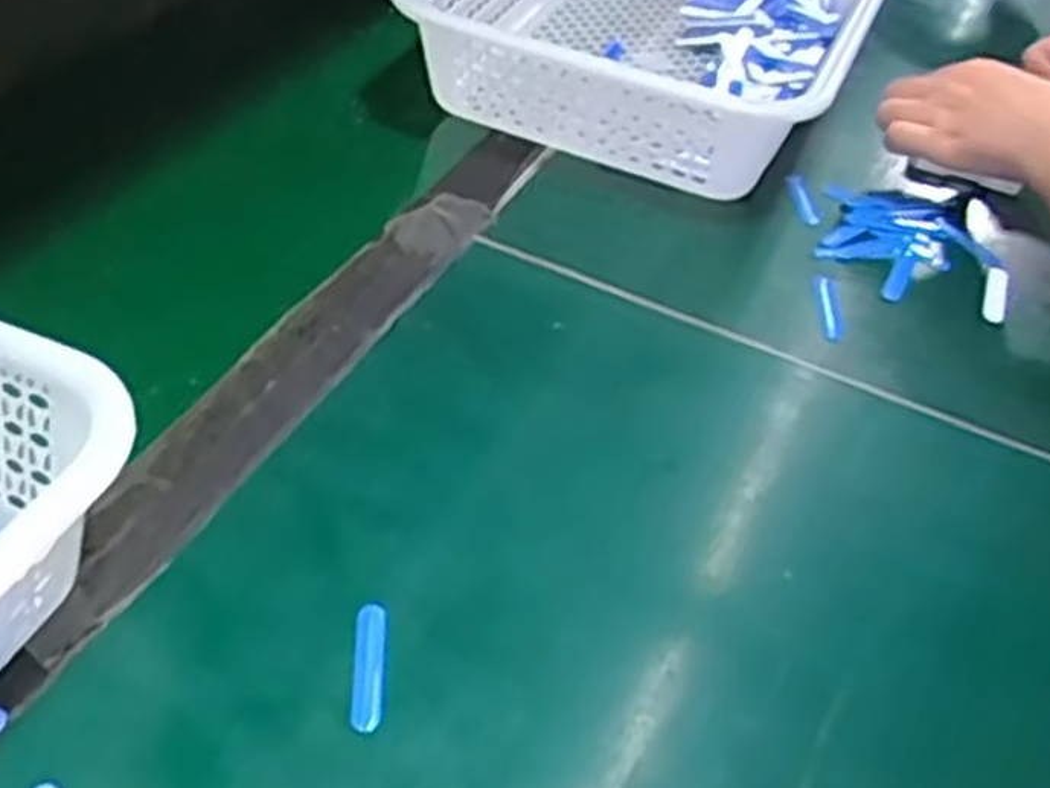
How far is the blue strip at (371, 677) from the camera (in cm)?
42.1
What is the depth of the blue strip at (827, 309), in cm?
61.4
